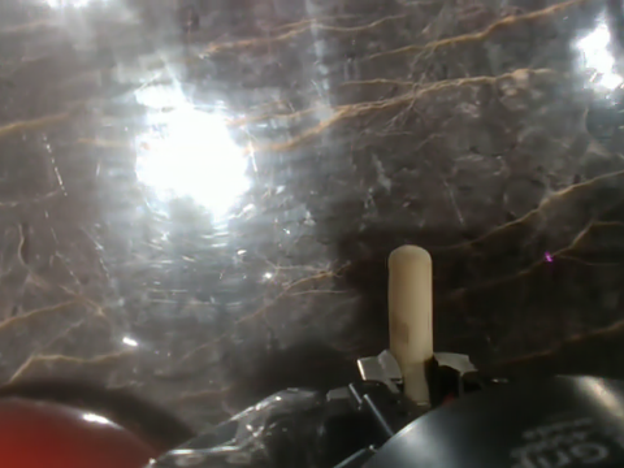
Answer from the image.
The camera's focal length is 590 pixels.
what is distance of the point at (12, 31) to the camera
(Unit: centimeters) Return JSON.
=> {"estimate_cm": 25.3}
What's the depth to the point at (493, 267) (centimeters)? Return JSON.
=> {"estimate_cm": 27.0}
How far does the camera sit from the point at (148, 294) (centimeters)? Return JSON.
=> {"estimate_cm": 26.1}
